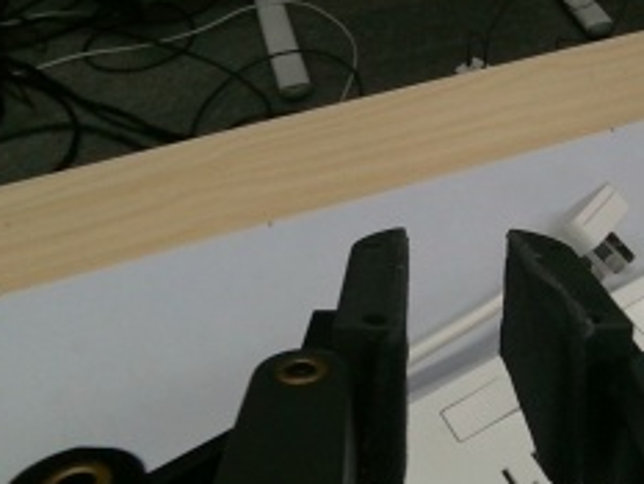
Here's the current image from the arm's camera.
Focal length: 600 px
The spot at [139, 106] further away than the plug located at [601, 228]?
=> yes
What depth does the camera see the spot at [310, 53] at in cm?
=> 140.6
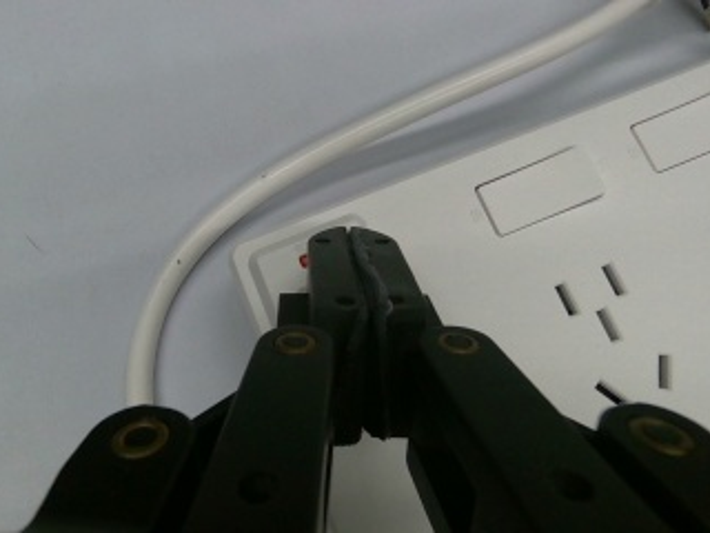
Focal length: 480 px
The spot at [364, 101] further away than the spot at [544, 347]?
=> yes
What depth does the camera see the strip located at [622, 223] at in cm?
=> 12.2
